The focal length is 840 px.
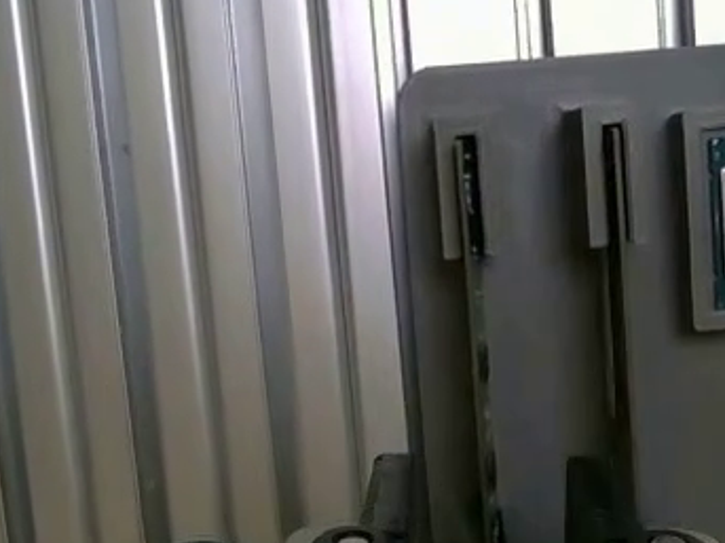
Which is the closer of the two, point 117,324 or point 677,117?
point 677,117

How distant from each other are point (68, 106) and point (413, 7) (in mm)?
101

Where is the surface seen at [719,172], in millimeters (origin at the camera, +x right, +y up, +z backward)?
(92, 26, -208)

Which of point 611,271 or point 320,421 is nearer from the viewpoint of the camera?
point 611,271

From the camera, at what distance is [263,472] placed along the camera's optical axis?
9.69 inches

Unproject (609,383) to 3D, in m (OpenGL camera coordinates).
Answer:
(0.068, -0.031, -0.226)

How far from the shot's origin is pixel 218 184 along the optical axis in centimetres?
23.9

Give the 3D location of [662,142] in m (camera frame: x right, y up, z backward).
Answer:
(0.081, 0.035, -0.218)

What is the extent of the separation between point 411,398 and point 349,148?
73 mm

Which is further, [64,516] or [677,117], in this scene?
[64,516]

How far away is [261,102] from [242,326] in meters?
0.064

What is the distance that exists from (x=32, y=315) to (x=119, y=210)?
1.56 inches

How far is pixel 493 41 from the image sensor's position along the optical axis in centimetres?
22.7

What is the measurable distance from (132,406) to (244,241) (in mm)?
58

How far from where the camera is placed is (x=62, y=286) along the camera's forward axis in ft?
0.805

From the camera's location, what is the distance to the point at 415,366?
0.240m

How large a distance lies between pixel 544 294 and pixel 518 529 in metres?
0.067

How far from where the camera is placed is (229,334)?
243mm

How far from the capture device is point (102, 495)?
250 millimetres

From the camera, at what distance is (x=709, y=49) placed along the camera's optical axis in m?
0.216

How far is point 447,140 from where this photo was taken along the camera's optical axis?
0.202 meters
